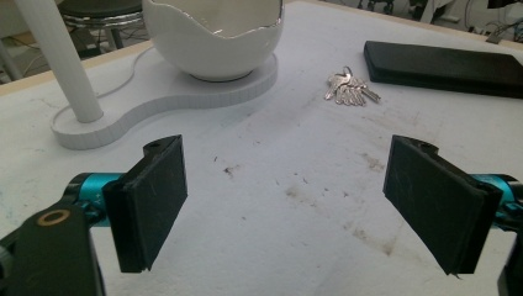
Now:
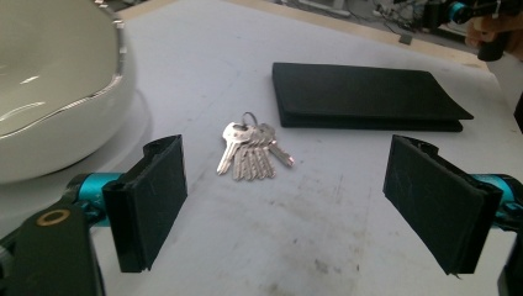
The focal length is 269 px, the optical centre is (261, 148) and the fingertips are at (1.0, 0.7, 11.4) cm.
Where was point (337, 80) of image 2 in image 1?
[419, 55]
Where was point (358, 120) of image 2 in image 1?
[435, 81]
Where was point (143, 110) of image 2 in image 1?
[274, 63]
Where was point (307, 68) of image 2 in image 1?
[394, 46]
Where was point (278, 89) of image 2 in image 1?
[368, 58]
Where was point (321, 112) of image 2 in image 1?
[404, 70]
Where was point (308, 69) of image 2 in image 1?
[395, 46]
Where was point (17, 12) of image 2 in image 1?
out of view
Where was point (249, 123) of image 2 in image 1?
[348, 73]
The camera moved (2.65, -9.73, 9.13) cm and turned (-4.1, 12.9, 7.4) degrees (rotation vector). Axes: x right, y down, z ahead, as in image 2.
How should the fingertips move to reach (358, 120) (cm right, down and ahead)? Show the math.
Same point in image 1: (435, 81)
Lens distortion: small
Corrected for the turn = (435, 81) rotated by (4.1, -12.9, -7.4) degrees = (352, 52)
Shift in y = 52 - 120 = -68 px
Pixels from centre = 52 - 148 = -96 px
Depth = (focal length × move down - pixels from centre × move ahead) / shift = (269 × (-9.73) - (-96) × 9.13) / (-68) = (-2617.37 - (-876.48)) / (-68) = -1740.89 / (-68) = 25.6 cm
Right of the camera = (x - centre x) × depth / focal length = (358 - 261) × 25.6 / 269 = 9.2 cm
Down from the camera = (y - centre y) × depth / focal length = (120 - 148) × 25.6 / 269 = -2.7 cm
From the fingertips = (right, down, depth) - fingertips = (9.2, -2.7, 25.6) - (1.0, 0.7, 11.4) = (8.2, -3.4, 14.2) cm
Is that point where the fingertips would close? no
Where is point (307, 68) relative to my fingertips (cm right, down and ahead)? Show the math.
Same point in image 1: (394, 46)
Lens distortion: small
Corrected for the turn = (394, 46) rotated by (4.1, -12.9, -7.4) degrees = (314, 20)
Shift in y = 20 - 68 = -48 px
Pixels from centre = 20 - 148 = -128 px
Depth = (focal length × move down - pixels from centre × move ahead) / shift = (269 × (-9.73) - (-128) × 9.13) / (-48) = (-2617.37 - (-1168.64)) / (-48) = -1448.73 / (-48) = 30.2 cm
Right of the camera = (x - centre x) × depth / focal length = (307 - 261) × 30.2 / 269 = 5.2 cm
Down from the camera = (y - centre y) × depth / focal length = (68 - 148) × 30.2 / 269 = -9.0 cm
From the fingertips = (right, down, depth) - fingertips = (5.2, -9.0, 30.2) - (1.0, 0.7, 11.4) = (4.2, -9.7, 18.8) cm
Is that point where the fingertips would close? no
